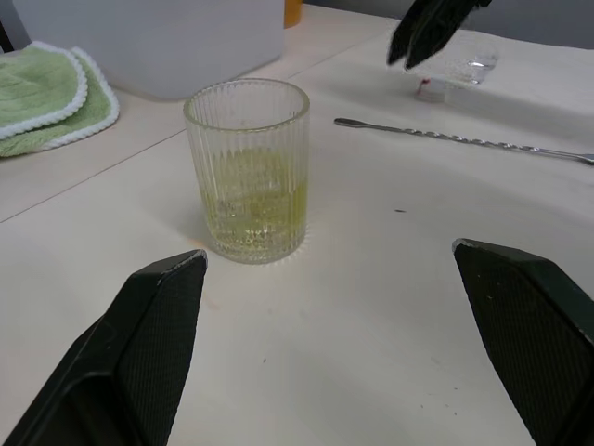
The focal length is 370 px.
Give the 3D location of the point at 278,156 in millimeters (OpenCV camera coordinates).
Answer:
(-9, -33, 195)

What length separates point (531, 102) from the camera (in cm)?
41.5

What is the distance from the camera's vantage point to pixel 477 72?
1.488 ft

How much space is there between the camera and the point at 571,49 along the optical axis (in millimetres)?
552

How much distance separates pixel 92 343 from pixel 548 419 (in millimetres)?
80

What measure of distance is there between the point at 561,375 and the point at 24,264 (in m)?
0.28

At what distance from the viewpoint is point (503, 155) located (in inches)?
13.00

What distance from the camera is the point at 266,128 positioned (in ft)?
0.60

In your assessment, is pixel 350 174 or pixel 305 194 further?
pixel 350 174

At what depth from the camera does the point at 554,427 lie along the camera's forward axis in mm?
63

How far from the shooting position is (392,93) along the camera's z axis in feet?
1.43

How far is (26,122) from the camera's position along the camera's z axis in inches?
13.08

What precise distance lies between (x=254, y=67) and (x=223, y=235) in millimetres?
323

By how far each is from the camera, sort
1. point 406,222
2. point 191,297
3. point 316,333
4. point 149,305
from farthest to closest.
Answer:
point 406,222 → point 316,333 → point 191,297 → point 149,305

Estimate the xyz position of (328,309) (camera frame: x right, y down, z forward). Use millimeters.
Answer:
(18, 51, 207)

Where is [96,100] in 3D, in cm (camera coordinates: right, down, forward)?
(-21.0, -12.4, 38.3)

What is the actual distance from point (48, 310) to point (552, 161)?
1.307 ft

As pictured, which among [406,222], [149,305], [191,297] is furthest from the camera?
[406,222]

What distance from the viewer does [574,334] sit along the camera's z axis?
0.06 metres

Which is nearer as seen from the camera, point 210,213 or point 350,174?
point 210,213

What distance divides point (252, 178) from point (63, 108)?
26.7 cm

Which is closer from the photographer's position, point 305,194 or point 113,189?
point 305,194
